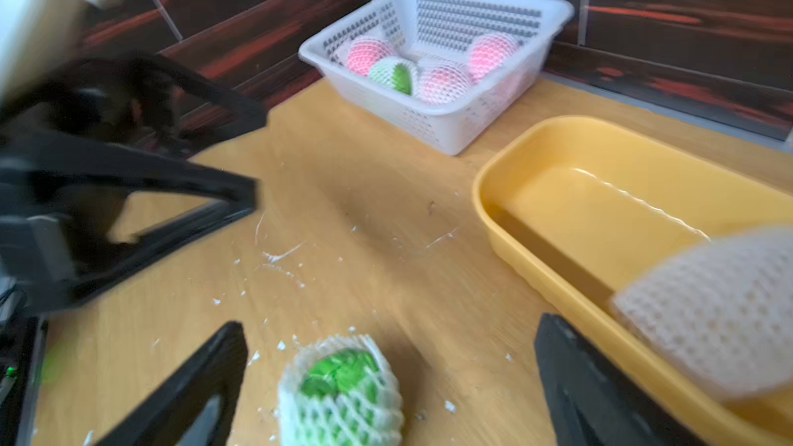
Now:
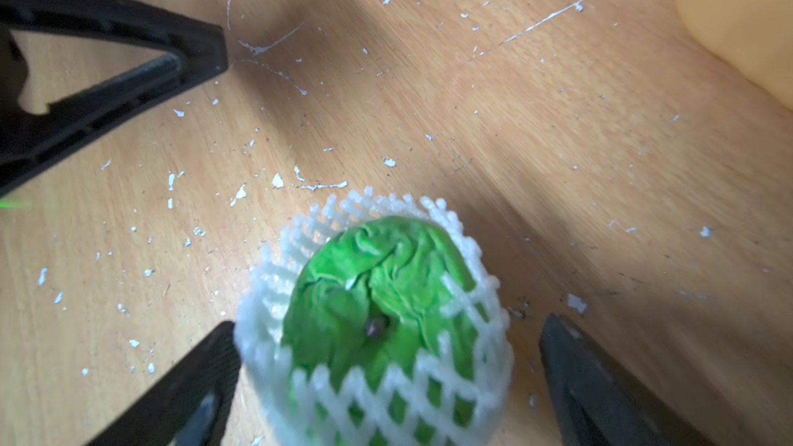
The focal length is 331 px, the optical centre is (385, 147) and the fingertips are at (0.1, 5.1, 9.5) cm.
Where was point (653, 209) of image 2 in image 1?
[485, 346]
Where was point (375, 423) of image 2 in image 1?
[334, 418]
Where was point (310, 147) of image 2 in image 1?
[304, 321]
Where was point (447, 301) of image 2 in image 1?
[366, 377]
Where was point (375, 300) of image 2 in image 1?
[336, 384]
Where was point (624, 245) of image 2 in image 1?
[472, 368]
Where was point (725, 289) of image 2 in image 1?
[517, 388]
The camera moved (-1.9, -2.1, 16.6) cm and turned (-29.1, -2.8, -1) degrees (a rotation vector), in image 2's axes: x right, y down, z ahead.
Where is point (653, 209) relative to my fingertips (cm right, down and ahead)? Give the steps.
Same point in image 1: (485, 346)
Lens distortion: small
With the camera's turn undone = (485, 346) rotated by (29.1, 2.8, 1) degrees = (486, 161)
Shift in x = 486 - 653 = -167 px
Pixels from centre = 486 - 385 = 101 px
Depth = (focal length × move right - pixels from centre × move ahead) / shift = (331 × (-1.9) - 101 × 16.6) / (-167) = (-628.9 - 1676.6) / (-167) = -2305.5 / (-167) = 13.8 cm
Right of the camera ≈ 11.2 cm
Down from the camera ≈ 2.4 cm
From the fingertips = (right, down, depth) - fingertips = (11.2, 2.4, 13.8) - (0.1, 5.1, 9.5) = (11.1, -2.7, 4.3) cm
Would closing now pinch that exact spot? no
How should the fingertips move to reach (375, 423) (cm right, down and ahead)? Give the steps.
Same point in image 1: (334, 418)
Lens distortion: small, but non-square pixels can throw off triangulation
Estimated depth ≈ 7.6 cm
Right of the camera ≈ -0.2 cm
Down from the camera ≈ 6.0 cm
From the fingertips = (right, down, depth) - fingertips = (-0.2, 6.0, 7.6) - (0.1, 5.1, 9.5) = (-0.3, 0.9, -1.9) cm
Would closing now pinch that exact spot? yes
